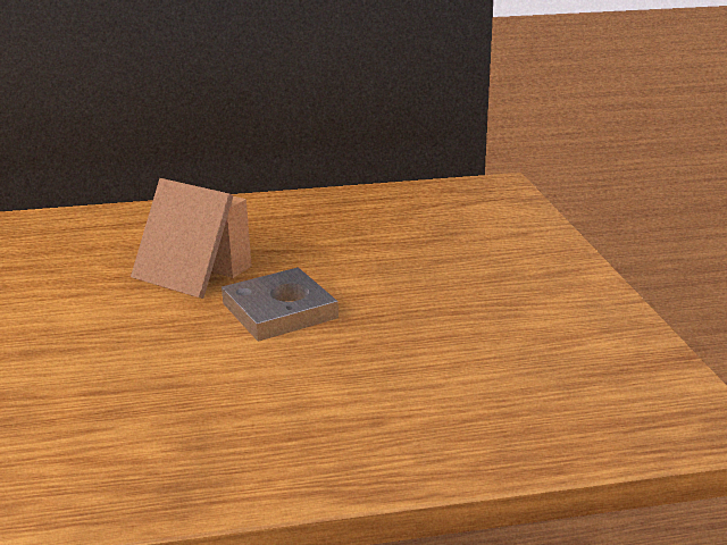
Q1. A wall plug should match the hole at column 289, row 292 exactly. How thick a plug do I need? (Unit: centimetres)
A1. 3.7

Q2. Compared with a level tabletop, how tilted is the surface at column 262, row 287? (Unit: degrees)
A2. 0

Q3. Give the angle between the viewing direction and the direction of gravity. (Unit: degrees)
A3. 63

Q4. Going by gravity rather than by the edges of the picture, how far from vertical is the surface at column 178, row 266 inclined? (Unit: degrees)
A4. 33

